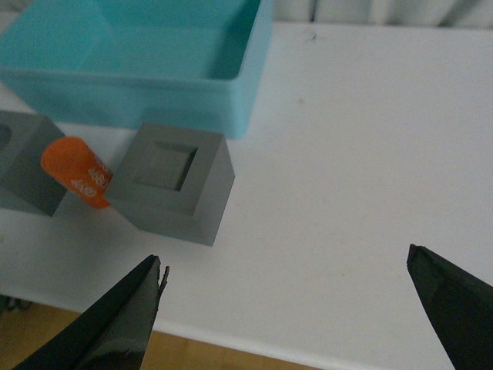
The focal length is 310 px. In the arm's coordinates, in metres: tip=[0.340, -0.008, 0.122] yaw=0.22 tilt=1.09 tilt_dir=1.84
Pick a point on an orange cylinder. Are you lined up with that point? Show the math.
Orange cylinder: at (69, 161)
Going straight down, the gripper lands at: (275, 338)
Error right in the image ~ -0.197 m
Error up in the image ~ 0.147 m
Image right, in the arm's axes = (cos(yaw), sin(yaw)) = (cos(0.22), sin(0.22)) = (0.976, 0.218)
Image up, in the arm's axes = (-sin(yaw), cos(yaw)) = (-0.218, 0.976)
Move = error right * image right + error up * image up = -0.197 * (0.976, 0.218) + 0.147 * (-0.218, 0.976) = (-0.224, 0.101) m
Goal = tip + move = (0.340, -0.008) + (-0.224, 0.101) = (0.116, 0.093) m
Distance to move = sqrt((-0.224)**2 + 0.101**2) = 0.246 m
Lined up (within 0.02 m)? 0.246 >= 0.02, so no
